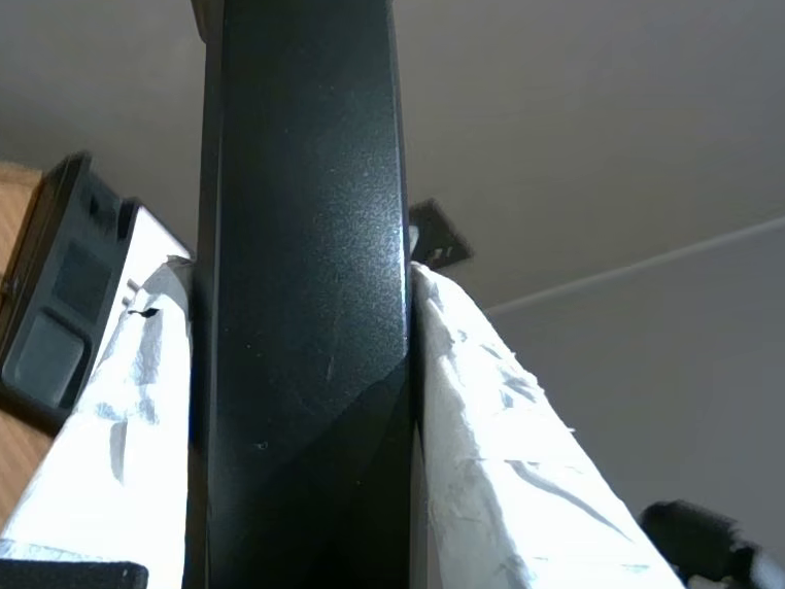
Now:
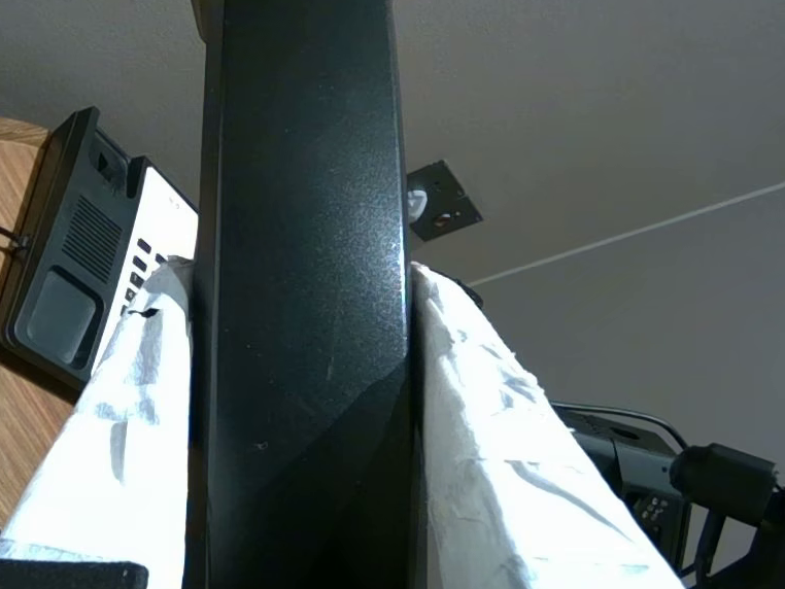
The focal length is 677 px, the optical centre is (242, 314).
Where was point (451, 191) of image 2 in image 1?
[442, 227]
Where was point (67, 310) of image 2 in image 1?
[55, 351]
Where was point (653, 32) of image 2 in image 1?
[634, 80]
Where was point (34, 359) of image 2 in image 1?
[22, 400]
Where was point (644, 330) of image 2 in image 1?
[636, 367]
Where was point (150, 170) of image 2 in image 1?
[142, 211]
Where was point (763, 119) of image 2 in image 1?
[747, 163]
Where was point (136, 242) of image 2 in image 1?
[126, 283]
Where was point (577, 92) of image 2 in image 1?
[562, 136]
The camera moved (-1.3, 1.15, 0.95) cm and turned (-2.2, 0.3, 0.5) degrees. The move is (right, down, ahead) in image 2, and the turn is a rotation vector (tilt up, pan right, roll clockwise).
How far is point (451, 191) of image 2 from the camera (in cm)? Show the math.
In image 1: (442, 227)
Lens distortion: small
Corrected for the turn = (442, 227) rotated by (2.2, -0.3, -0.5) degrees = (438, 199)
Disparity in x = 438 - 451 = -13 px
Pixels from centre = 438 - 242 = 196 px
Depth = (focal length × move right - pixels from centre × move ahead) / disparity = (677 × (-1.3) - 196 × 0.95) / (-13) = (-880.1 - 186.2) / (-13) = -1066.3 / (-13) = 82.0 cm
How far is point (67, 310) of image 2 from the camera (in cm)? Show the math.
In image 1: (55, 351)
Lens distortion: small
Corrected for the turn = (55, 351) rotated by (2.2, -0.3, -0.5) degrees = (52, 327)
Disparity in y = 327 - 310 = 17 px
Pixels from centre = 327 - 314 = 13 px
Depth = (focal length × move down - pixels from centre × move ahead) / disparity = (677 × 1.15 - 13 × 0.95) / 17 = (778.55 - 12.35) / 17 = 766.2 / 17 = 45.1 cm
